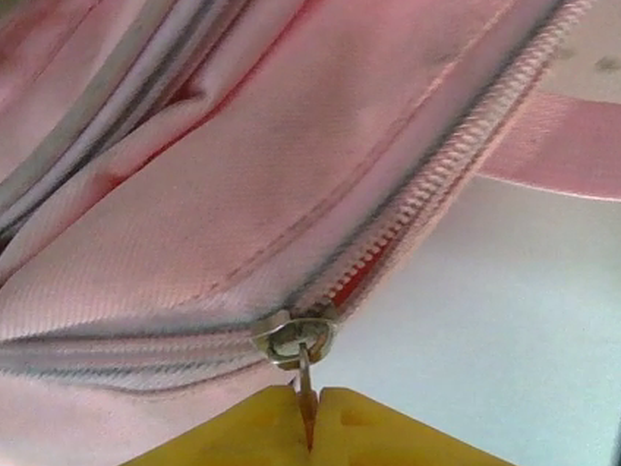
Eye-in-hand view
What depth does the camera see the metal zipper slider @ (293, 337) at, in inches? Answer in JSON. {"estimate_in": 3.7}
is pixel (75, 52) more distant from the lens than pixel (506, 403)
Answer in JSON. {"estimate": false}
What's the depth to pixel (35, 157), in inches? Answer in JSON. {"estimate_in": 4.1}
